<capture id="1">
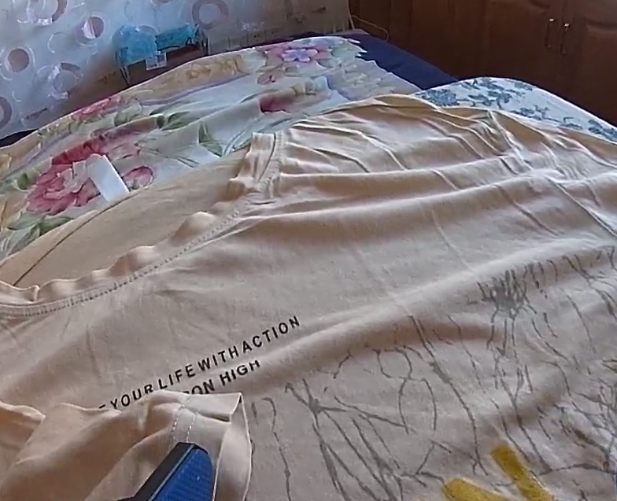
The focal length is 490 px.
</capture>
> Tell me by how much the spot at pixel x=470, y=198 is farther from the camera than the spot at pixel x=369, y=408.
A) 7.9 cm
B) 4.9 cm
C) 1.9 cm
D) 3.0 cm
A)
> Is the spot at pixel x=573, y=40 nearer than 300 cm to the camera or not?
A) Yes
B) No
A)
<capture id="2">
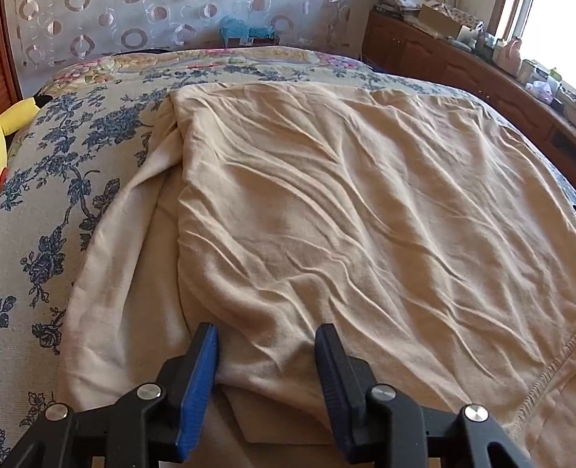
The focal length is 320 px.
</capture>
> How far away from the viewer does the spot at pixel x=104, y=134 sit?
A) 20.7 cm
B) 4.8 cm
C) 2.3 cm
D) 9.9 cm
A)
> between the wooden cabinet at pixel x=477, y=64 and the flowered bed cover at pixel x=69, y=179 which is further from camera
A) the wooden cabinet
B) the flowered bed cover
A)
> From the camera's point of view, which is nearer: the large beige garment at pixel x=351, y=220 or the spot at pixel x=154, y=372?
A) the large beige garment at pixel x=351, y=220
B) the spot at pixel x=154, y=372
B)
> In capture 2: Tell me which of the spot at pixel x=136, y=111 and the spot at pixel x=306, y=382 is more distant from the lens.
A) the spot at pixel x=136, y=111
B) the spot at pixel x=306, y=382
A)
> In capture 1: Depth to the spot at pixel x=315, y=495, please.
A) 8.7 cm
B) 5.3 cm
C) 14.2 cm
C)
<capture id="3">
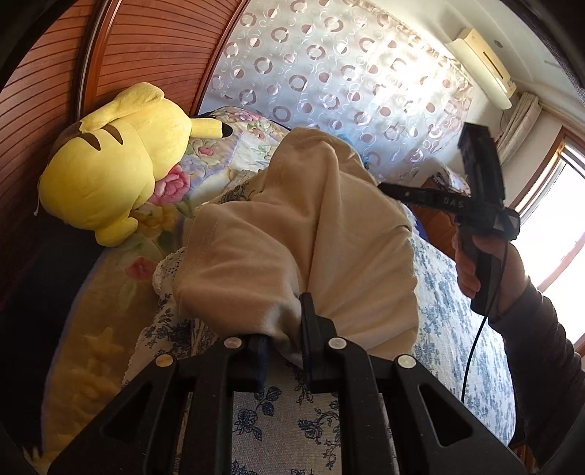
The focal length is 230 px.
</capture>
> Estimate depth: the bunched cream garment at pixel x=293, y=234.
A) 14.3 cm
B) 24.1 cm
A)
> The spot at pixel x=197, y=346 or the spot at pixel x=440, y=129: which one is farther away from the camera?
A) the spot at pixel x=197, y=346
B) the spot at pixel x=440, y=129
B)
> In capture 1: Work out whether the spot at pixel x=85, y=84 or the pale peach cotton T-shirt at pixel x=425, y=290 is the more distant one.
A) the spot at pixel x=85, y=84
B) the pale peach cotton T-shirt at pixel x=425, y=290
A)
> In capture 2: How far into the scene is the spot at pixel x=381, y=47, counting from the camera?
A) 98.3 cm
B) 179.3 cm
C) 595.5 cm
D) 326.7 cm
B)
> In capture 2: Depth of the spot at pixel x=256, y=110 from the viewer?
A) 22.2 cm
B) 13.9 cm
A)
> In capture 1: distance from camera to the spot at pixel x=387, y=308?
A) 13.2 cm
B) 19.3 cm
B)
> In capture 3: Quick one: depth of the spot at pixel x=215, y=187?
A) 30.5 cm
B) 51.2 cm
B)
